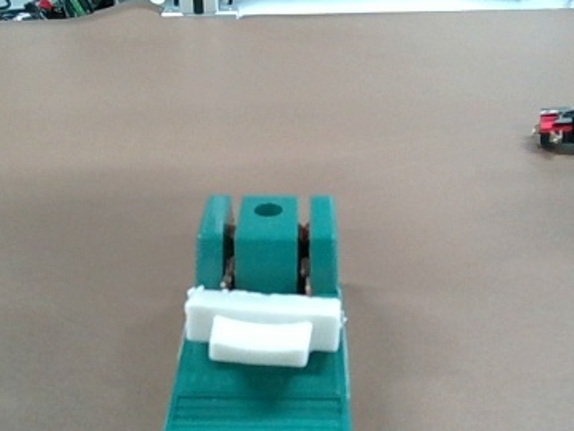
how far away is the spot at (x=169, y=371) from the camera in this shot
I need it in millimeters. 196 mm
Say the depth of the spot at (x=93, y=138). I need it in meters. 0.377 m
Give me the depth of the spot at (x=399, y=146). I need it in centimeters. 36.0 cm
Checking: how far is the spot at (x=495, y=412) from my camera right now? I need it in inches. 7.0 in
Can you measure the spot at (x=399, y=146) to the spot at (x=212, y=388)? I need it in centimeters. 24.2 cm
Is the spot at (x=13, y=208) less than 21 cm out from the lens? No
